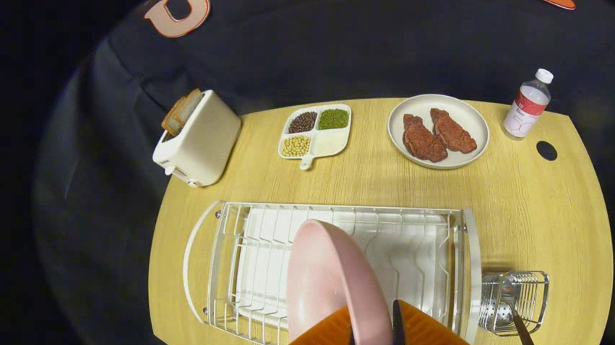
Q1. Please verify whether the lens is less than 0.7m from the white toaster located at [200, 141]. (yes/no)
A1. Yes

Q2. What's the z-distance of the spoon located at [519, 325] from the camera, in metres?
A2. 0.126m

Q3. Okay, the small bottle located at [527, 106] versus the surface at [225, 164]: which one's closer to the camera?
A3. The small bottle located at [527, 106]

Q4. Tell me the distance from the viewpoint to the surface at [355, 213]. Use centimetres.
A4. 36.4cm

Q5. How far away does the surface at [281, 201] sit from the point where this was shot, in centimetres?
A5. 43.6cm

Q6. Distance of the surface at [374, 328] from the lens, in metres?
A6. 0.079m

